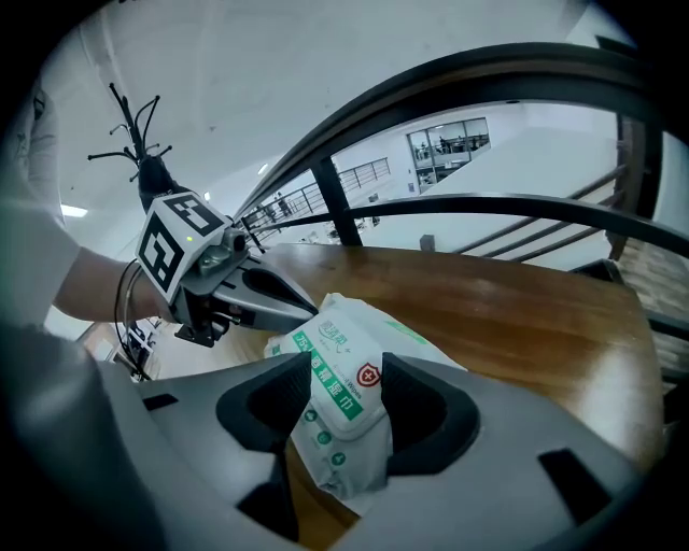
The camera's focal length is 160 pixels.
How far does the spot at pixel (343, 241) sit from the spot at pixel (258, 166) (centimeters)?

500.2

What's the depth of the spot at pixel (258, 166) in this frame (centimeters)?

379.1

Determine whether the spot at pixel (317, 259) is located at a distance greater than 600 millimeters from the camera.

nope

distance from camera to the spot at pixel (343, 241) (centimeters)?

53.4

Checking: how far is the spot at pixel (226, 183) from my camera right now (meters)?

3.496

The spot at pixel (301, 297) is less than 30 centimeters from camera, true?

yep

